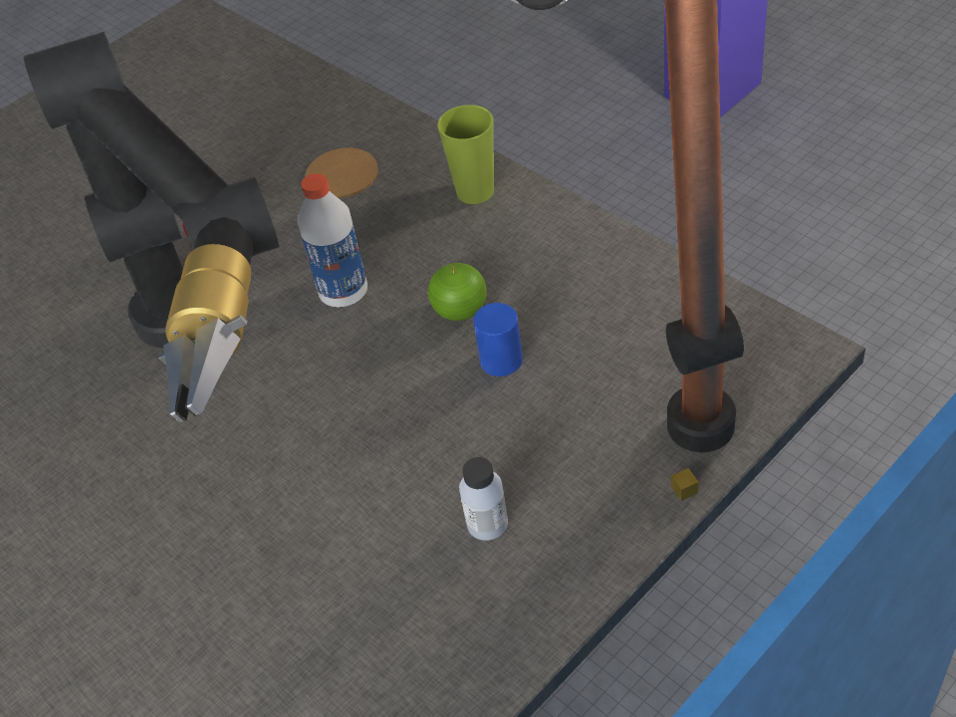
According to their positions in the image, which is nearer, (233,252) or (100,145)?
(233,252)

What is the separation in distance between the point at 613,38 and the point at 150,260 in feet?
6.105

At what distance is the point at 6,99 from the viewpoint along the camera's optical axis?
10.322ft

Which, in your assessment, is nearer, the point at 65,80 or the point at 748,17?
the point at 65,80

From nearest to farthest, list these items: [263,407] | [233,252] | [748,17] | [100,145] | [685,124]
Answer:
[685,124] < [233,252] < [100,145] < [263,407] < [748,17]

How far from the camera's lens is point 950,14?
9.710ft

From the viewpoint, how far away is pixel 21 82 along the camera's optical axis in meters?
3.188

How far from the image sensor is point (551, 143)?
280.7cm

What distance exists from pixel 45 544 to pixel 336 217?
0.483 metres

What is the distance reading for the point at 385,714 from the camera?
3.899ft

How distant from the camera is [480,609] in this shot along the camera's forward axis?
4.104 feet

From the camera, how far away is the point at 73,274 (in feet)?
5.379

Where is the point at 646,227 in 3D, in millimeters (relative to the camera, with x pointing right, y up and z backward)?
(348, 270, -2599)

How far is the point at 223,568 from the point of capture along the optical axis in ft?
4.317

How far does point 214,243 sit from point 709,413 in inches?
21.19

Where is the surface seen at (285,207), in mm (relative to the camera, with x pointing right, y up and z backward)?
(-257, 201, -1681)

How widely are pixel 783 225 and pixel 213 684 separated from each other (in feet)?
5.579

